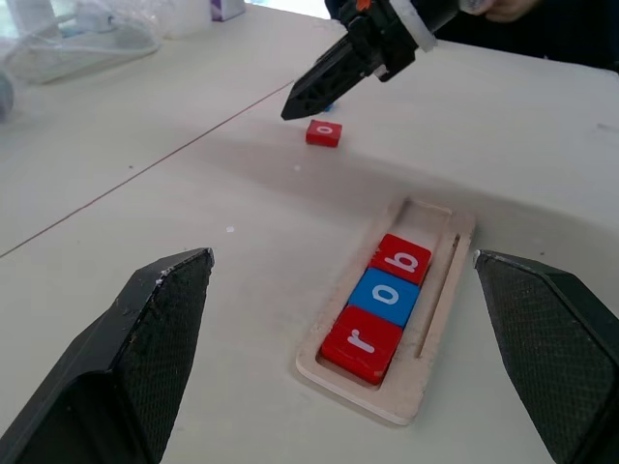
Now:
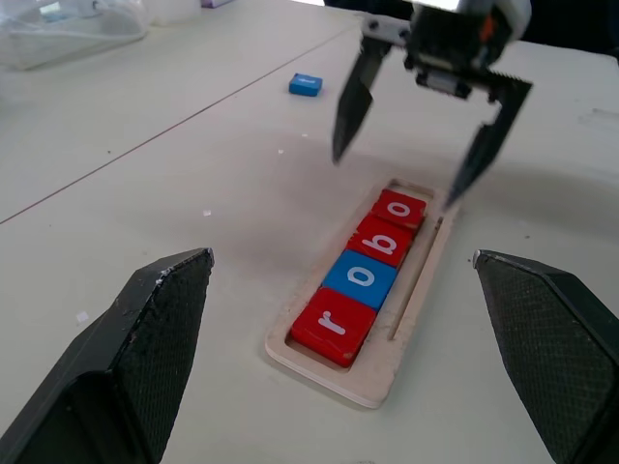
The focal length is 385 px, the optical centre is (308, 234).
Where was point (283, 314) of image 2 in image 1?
[312, 332]
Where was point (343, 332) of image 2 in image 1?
[372, 350]
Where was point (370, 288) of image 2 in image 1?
[395, 306]
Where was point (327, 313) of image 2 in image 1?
[355, 331]
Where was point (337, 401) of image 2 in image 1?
[369, 418]
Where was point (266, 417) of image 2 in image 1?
[302, 434]
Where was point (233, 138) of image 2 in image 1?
[251, 154]
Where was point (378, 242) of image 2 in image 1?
[400, 259]
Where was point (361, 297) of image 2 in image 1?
[386, 315]
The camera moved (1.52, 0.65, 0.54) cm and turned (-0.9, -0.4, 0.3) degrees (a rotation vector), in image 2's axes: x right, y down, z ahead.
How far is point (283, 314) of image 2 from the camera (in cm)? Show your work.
In image 1: (312, 332)
Lens distortion: small
With the camera's turn undone = (312, 332) rotated by (0.9, 0.4, -0.3) degrees = (315, 326)
Shift in x = 315 - 283 = 32 px
Pixels from centre = 315 - 308 = 7 px
Depth = (focal length · move right - pixels from centre · move ahead) / shift = (385 · 1.52 - 7 · 0.54) / 32 = (585.2 - 3.78) / 32 = 581.42 / 32 = 18.2 cm
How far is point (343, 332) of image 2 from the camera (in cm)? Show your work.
In image 1: (372, 350)
Lens distortion: small
With the camera's turn undone = (372, 350) rotated by (0.9, 0.4, -0.3) degrees = (375, 343)
Shift in x = 375 - 343 = 32 px
Pixels from centre = 375 - 308 = 67 px
Depth = (focal length · move right - pixels from centre · move ahead) / shift = (385 · 1.52 - 67 · 0.54) / 32 = (585.2 - 36.18) / 32 = 549.02 / 32 = 17.2 cm
